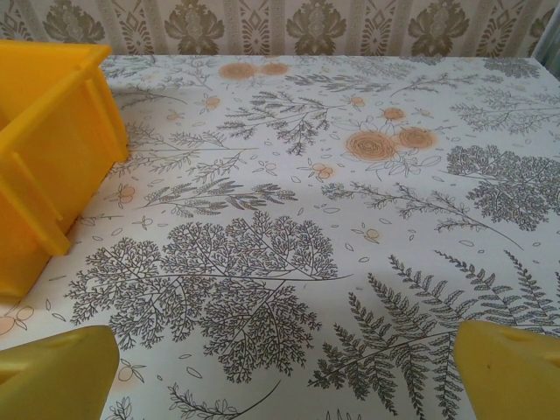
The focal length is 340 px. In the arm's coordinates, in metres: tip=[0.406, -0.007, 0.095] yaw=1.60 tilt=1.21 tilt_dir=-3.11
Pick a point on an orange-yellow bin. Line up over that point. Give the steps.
Orange-yellow bin: at (63, 136)
Where the gripper would land: (288, 416)
Offset right in the image ≈ -0.130 m
Offset up in the image ≈ 0.134 m
Image right, in the arm's axes = (cos(yaw), sin(yaw)) = (cos(1.60), sin(1.60)) = (-0.029, 1.000)
Image up, in the arm's axes = (-sin(yaw), cos(yaw)) = (-1.000, -0.029)
Move = offset right · image right + offset up · image up = -0.130 · (-0.029, 1.000) + 0.134 · (-1.000, -0.029) = (-0.130, -0.134) m
Goal = tip + move = (0.406, -0.007) + (-0.130, -0.134) = (0.276, -0.141) m
Distance to move = √((-0.130)² + (-0.134)²) = 0.187 m
Lined up before moving (within 0.02 m)? 0.187 ≥ 0.02, so no
